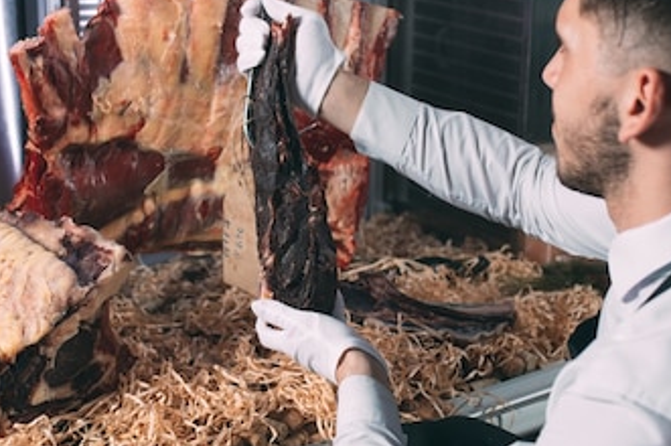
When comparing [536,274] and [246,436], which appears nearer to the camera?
[246,436]

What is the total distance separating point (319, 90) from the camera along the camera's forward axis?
240cm

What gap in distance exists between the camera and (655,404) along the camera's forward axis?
1505mm

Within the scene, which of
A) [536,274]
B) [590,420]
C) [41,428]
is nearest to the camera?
[590,420]

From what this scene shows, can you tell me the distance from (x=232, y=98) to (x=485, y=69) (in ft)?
2.81

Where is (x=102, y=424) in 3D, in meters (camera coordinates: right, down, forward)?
(-0.41, 0.35, 2.25)

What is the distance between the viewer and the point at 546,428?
1.63 m

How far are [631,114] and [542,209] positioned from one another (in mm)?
760

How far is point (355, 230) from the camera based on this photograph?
111 inches

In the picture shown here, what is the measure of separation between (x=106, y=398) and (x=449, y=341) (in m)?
0.76

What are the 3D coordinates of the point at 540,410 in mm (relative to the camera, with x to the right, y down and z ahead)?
(404, 371, 2565)

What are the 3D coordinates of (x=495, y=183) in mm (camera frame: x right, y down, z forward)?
(302, -75, 2437)

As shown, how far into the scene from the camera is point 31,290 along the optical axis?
2.15 meters

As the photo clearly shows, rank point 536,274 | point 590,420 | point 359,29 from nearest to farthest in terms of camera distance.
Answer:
1. point 590,420
2. point 359,29
3. point 536,274

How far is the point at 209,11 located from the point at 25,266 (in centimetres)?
65

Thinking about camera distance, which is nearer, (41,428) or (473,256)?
(41,428)

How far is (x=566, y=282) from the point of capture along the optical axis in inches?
125

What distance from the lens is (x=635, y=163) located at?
67.6 inches

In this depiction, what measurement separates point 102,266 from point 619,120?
95 cm

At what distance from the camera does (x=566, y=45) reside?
5.76ft

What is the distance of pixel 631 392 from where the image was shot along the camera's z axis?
152cm

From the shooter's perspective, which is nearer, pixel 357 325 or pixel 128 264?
pixel 128 264

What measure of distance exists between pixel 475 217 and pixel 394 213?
267 millimetres
